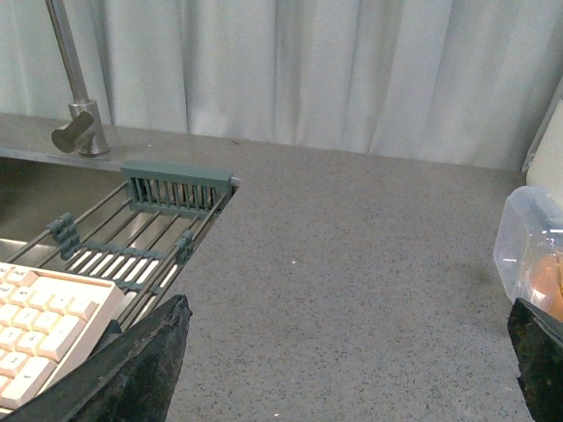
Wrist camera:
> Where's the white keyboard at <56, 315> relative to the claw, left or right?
left
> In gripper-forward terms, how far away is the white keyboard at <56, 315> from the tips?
164 millimeters
